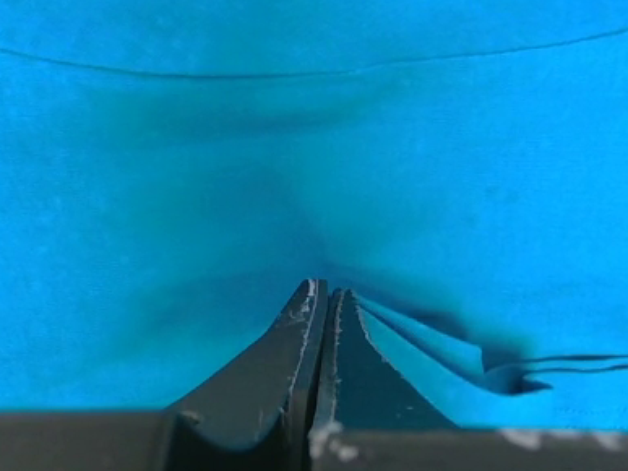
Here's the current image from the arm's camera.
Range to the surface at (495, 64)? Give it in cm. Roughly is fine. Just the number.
16
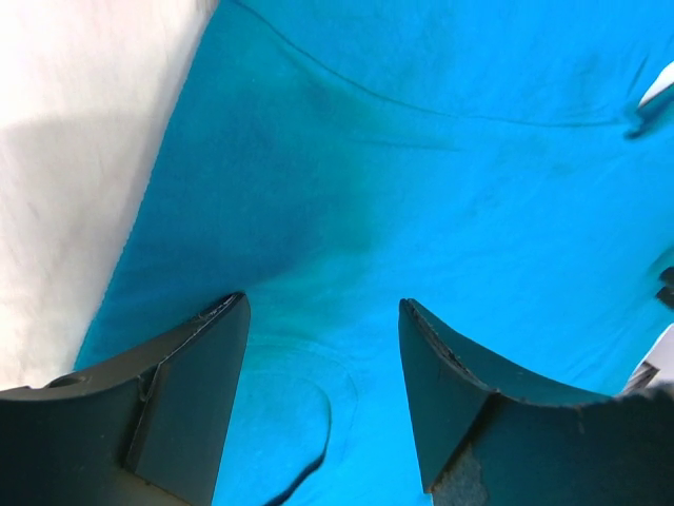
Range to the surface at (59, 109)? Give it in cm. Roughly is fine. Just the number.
9
